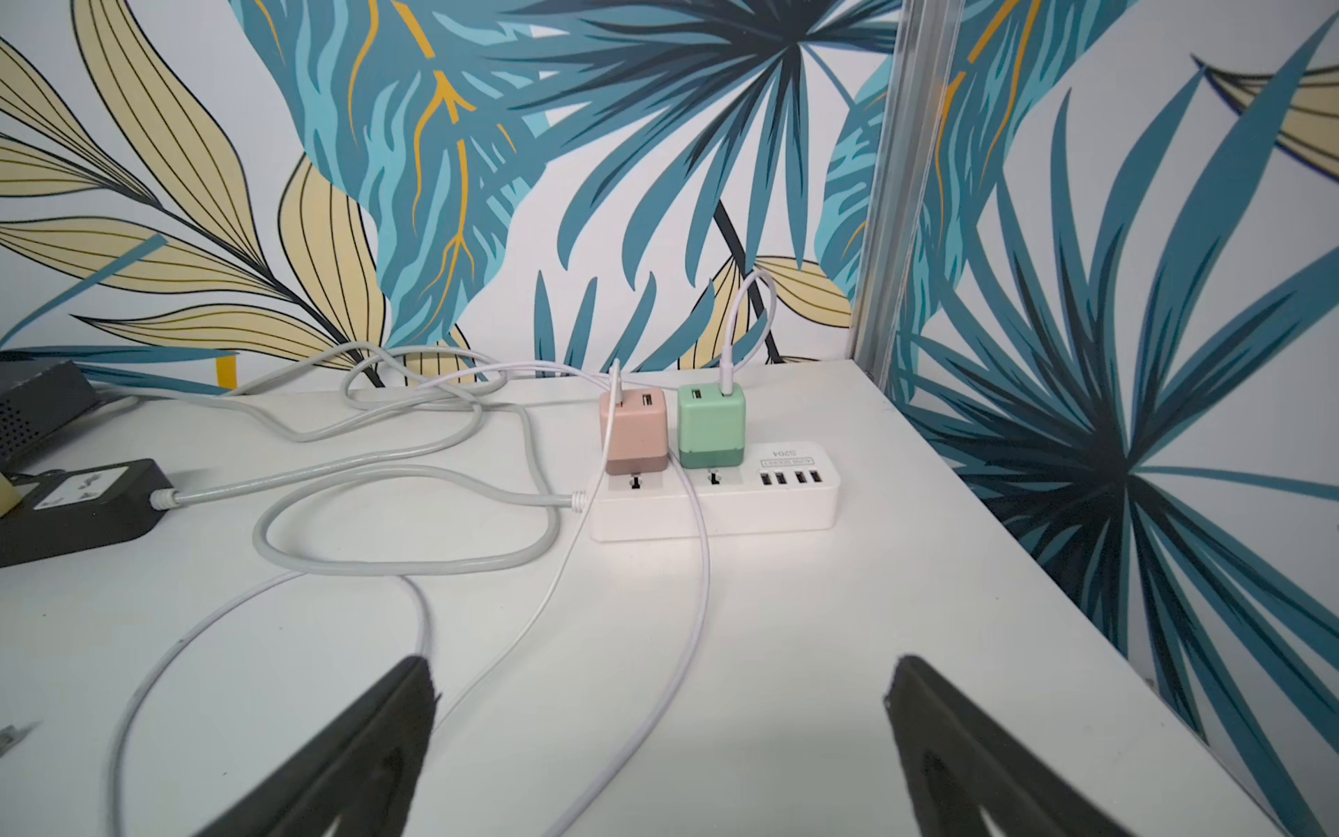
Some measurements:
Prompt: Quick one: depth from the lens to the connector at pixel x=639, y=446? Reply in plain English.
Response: The connector at pixel x=639, y=446 sits 29.5 cm from the camera.

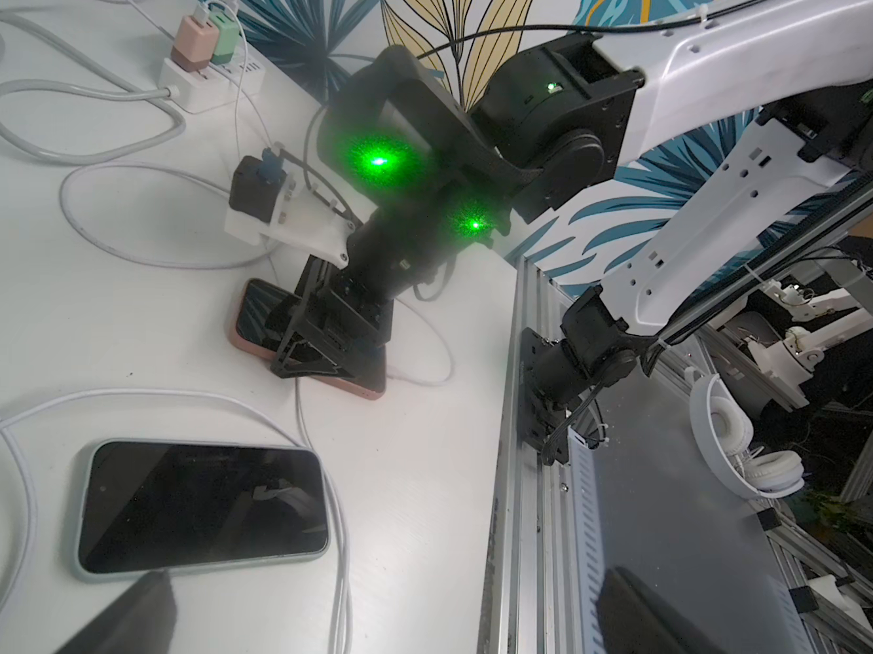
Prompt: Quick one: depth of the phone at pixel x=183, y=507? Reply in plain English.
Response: The phone at pixel x=183, y=507 sits 27.1 cm from the camera.

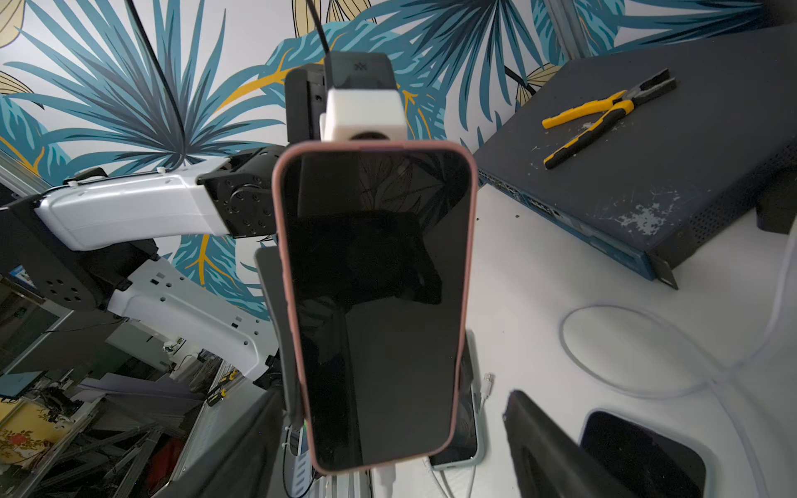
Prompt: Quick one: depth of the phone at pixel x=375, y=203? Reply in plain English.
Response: The phone at pixel x=375, y=203 sits 10.0 cm from the camera.

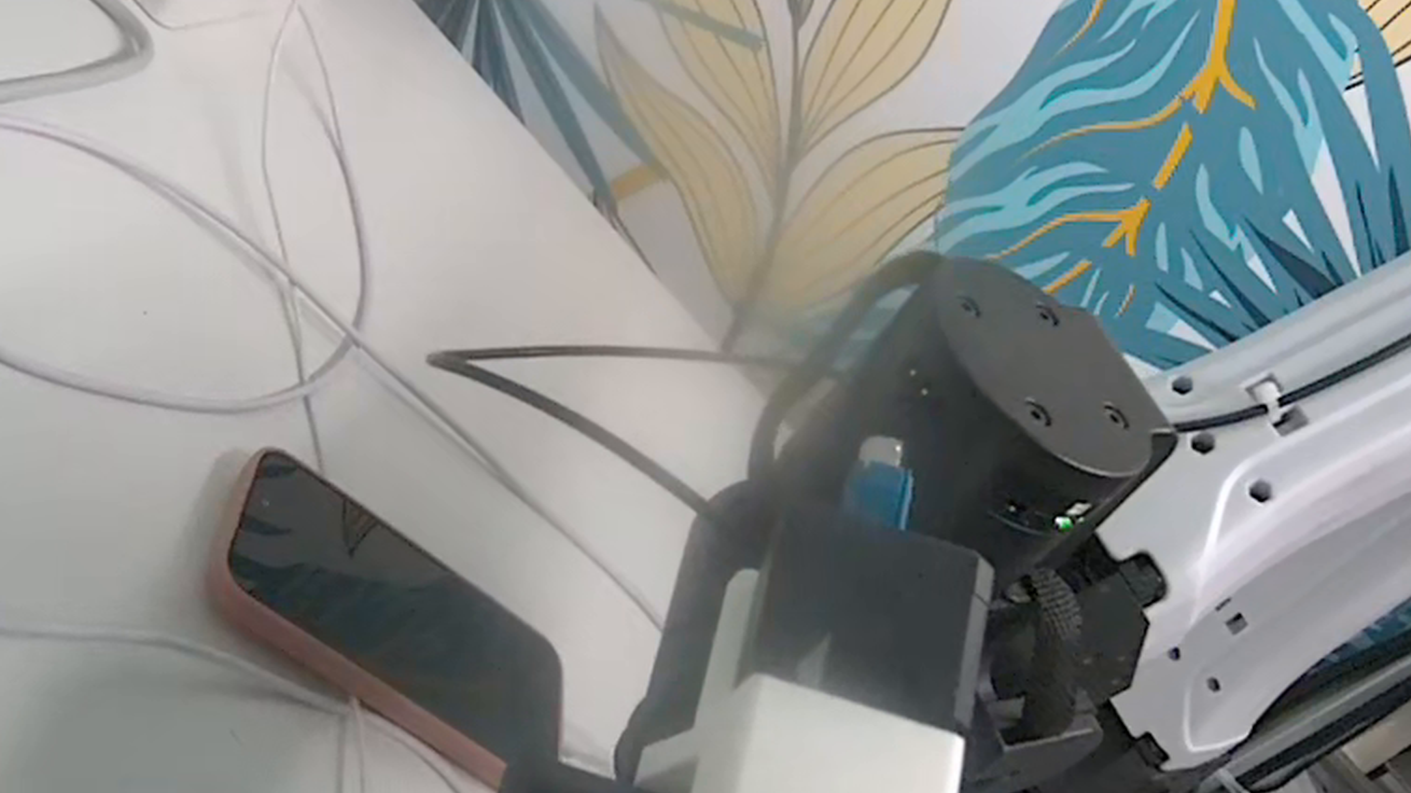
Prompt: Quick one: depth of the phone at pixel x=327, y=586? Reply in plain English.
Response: The phone at pixel x=327, y=586 sits 44.2 cm from the camera.

